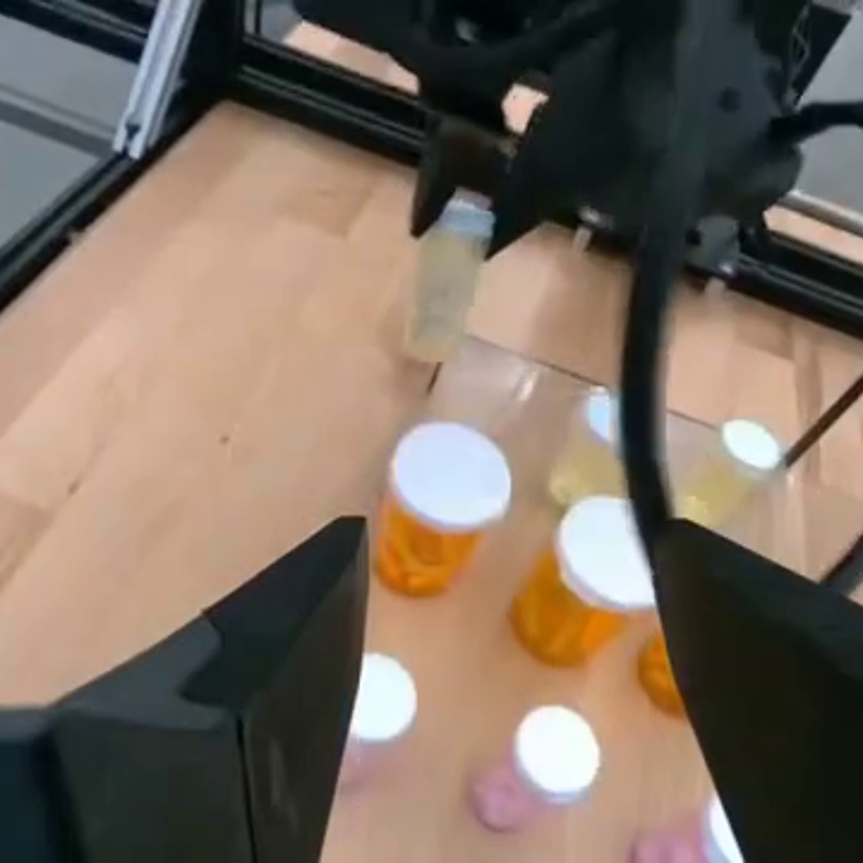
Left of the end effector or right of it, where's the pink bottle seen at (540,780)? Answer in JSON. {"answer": "right"}
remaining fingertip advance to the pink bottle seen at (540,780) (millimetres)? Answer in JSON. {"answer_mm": 82}
